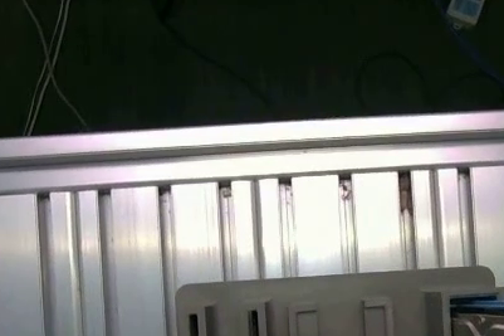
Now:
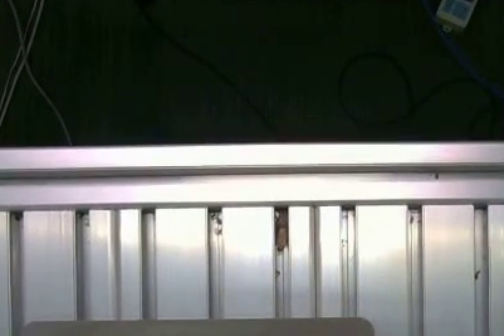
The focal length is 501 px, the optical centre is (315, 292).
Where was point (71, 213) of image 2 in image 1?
[214, 185]
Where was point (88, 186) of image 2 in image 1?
[228, 161]
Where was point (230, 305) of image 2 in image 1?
[363, 261]
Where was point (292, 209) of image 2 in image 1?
[413, 173]
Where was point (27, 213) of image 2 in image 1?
[174, 186]
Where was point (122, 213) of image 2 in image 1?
[261, 183]
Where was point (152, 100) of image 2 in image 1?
[177, 106]
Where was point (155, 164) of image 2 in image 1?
[289, 137]
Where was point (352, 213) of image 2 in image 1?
[466, 175]
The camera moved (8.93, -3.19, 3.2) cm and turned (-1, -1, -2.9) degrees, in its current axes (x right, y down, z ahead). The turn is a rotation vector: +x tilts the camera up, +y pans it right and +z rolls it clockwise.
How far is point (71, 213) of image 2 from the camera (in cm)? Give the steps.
In image 1: (214, 185)
Lens distortion: small
Without the rotation = (214, 185) rotated by (1, 1, 2.9) degrees = (228, 171)
Shift in x = 228 − 71 = 157 px
Pixels from centre = 228 − 315 = -87 px
Depth = (focal length × move right − pixels from centre × move ahead) / shift = (501 × 8.93 − (-87) × 3.2) / 157 = (4473.93 − (-278.4)) / 157 = 4752.33 / 157 = 30.3 cm
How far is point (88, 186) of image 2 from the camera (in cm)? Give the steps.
In image 1: (228, 161)
Lens distortion: small
Without the rotation = (228, 161) rotated by (1, 1, 2.9) degrees = (244, 148)
Shift in x = 244 − 88 = 156 px
Pixels from centre = 244 − 315 = -71 px
Depth = (focal length × move right − pixels from centre × move ahead) / shift = (501 × 8.93 − (-71) × 3.2) / 156 = (4473.93 − (-227.2)) / 156 = 4701.13 / 156 = 30.1 cm
